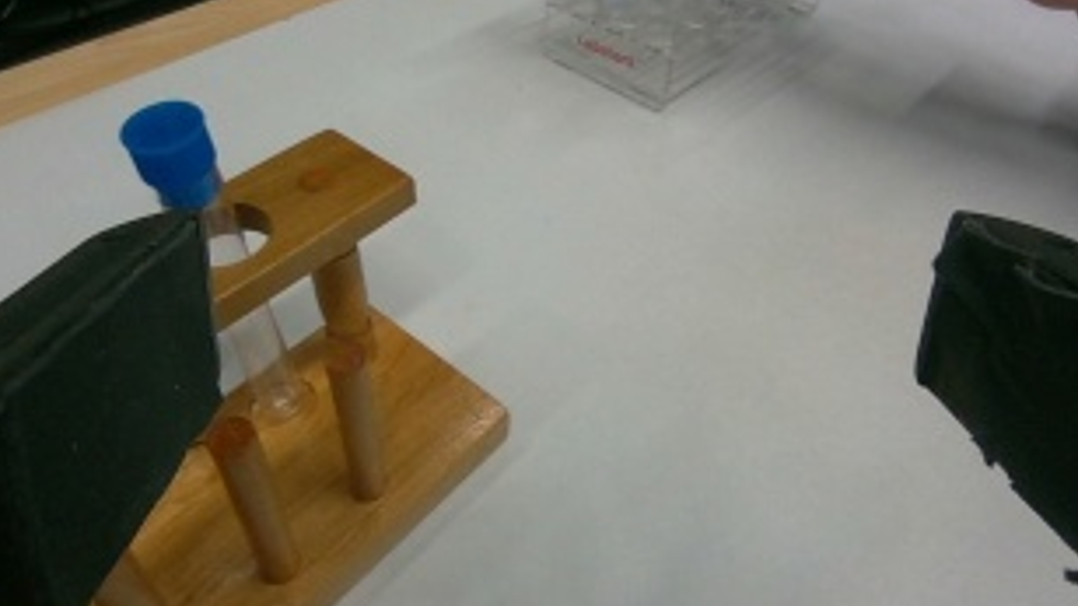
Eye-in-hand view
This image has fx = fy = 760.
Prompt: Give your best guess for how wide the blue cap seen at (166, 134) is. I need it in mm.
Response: 14 millimeters.

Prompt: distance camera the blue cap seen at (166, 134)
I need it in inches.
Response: 5.9 inches.

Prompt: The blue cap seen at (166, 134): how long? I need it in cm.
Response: 2.2 centimeters.

